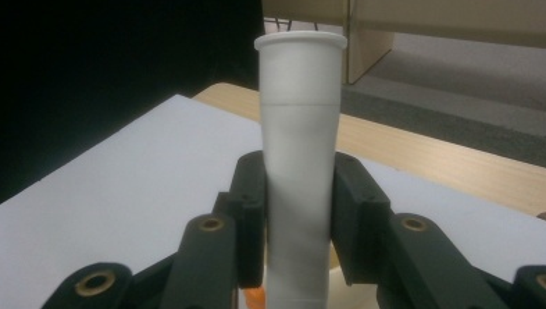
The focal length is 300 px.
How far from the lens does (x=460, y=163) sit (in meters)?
0.36

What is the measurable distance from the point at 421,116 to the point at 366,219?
162.7 cm

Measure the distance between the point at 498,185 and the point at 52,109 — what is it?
0.75m

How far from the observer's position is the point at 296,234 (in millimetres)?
83

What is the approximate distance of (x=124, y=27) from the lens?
2.290 feet

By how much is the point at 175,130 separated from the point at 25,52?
351 mm

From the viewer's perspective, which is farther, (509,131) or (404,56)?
(404,56)

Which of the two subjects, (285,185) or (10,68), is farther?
(10,68)

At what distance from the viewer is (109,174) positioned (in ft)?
1.30

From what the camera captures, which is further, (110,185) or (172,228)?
(110,185)

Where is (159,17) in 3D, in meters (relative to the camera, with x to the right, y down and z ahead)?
(-0.296, -0.355, 0.776)

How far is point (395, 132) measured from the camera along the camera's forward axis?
41.8cm

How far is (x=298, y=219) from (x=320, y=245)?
1.0cm

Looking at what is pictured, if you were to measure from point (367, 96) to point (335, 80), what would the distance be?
5.685 ft

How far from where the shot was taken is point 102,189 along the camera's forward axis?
376mm

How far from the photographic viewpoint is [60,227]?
33.7 centimetres

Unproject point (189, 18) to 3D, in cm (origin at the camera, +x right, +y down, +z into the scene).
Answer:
(-24.1, -39.2, 86.6)

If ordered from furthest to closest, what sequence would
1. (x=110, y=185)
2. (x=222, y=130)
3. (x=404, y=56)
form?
(x=404, y=56) > (x=222, y=130) > (x=110, y=185)

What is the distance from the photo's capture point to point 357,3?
4.863 ft

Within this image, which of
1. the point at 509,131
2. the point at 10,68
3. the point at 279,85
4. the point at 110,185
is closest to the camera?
the point at 279,85

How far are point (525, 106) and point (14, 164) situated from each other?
76.28 inches

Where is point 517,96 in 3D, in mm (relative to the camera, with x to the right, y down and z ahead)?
(1228, -290, 1521)

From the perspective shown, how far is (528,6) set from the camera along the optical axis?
3.781 feet
